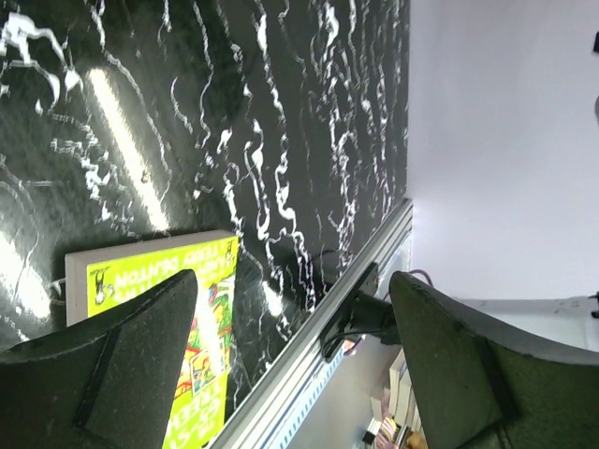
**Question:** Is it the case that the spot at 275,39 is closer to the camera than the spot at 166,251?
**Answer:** No.

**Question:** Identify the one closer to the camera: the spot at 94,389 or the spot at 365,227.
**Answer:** The spot at 94,389.

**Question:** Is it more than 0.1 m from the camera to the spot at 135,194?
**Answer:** Yes.

